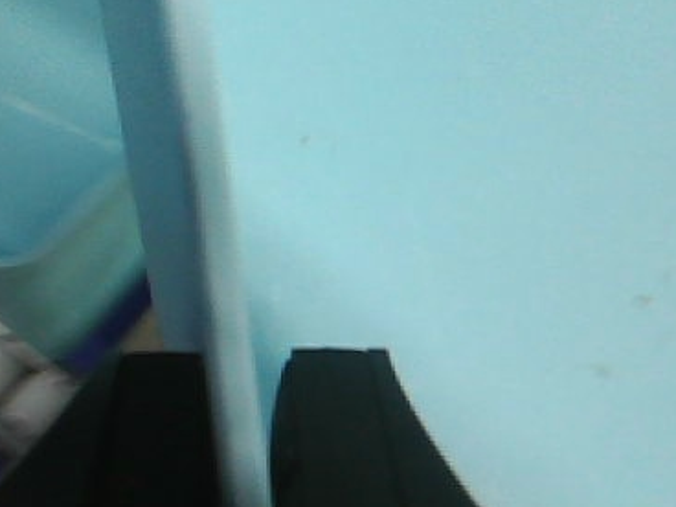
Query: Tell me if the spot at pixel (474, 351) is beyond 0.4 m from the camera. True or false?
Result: false
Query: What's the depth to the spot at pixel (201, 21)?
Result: 0.111 m
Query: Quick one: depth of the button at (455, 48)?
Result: not in frame
